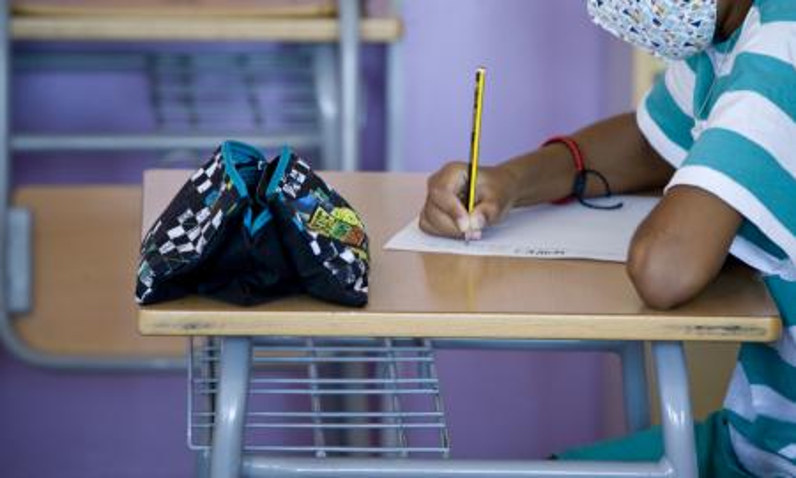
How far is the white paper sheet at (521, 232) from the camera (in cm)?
415.4
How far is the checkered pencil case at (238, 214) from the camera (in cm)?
377.0
